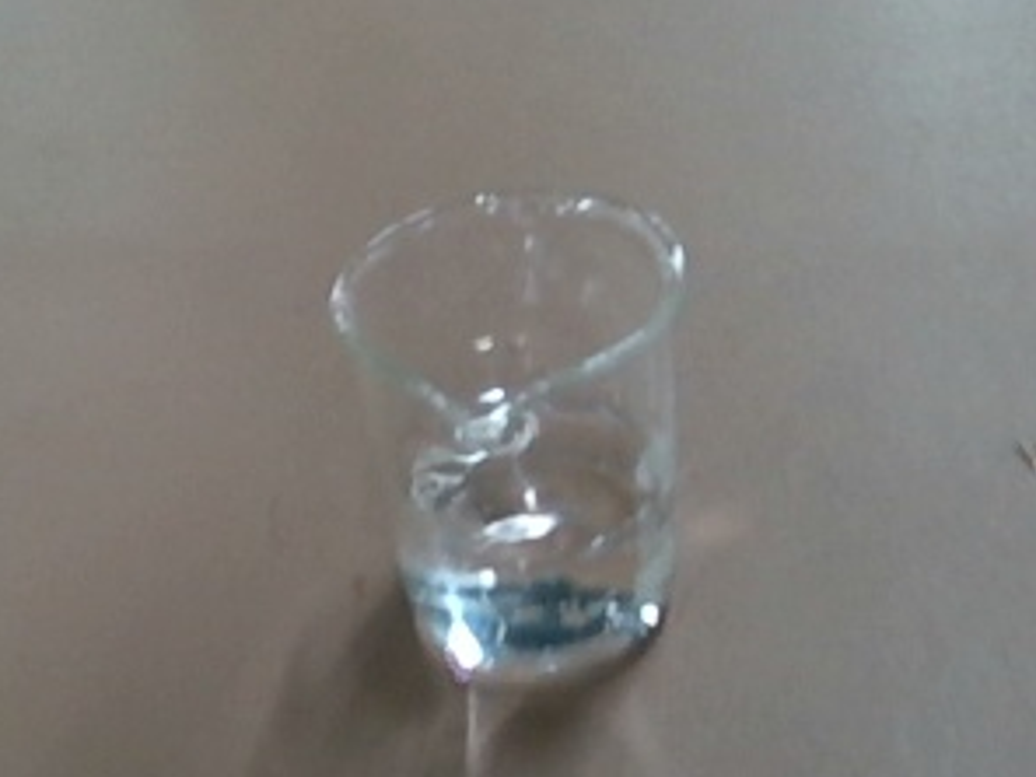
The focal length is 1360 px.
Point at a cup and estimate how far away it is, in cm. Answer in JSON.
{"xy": [502, 320], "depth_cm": 27.7}
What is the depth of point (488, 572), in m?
0.214
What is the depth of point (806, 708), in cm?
19.5
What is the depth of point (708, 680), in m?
0.202
